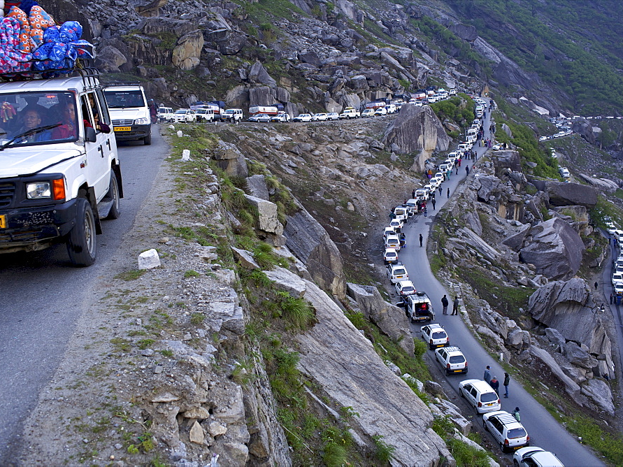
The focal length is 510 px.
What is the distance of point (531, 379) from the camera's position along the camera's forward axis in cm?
2274

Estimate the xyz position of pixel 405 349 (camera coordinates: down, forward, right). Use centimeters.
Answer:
(431, 1901, 347)

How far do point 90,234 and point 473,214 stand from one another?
3879cm

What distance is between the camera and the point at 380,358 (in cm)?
1120

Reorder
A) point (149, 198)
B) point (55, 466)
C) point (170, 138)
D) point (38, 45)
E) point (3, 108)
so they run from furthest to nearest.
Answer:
1. point (170, 138)
2. point (149, 198)
3. point (38, 45)
4. point (3, 108)
5. point (55, 466)

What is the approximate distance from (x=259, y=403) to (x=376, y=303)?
13778mm

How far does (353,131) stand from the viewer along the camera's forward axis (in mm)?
51959

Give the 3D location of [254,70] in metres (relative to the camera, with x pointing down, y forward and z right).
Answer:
(-18.31, 57.76, -6.35)

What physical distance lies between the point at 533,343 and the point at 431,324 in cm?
670

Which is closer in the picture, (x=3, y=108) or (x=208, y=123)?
(x=3, y=108)

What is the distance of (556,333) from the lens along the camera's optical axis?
2953cm

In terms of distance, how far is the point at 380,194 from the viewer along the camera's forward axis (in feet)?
141

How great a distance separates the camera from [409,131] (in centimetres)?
5365

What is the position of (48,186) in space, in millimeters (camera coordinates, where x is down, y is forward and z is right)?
(-617, 6754, -3434)

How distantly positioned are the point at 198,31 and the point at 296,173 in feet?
94.4

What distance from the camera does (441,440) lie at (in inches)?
382

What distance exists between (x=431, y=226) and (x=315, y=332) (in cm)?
3022

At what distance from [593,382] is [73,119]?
2755 centimetres

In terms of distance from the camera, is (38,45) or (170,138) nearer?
(38,45)

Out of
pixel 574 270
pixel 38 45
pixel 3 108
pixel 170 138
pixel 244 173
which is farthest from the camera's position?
pixel 574 270

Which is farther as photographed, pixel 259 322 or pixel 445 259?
pixel 445 259

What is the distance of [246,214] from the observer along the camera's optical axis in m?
13.0

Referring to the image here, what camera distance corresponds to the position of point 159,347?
5505mm
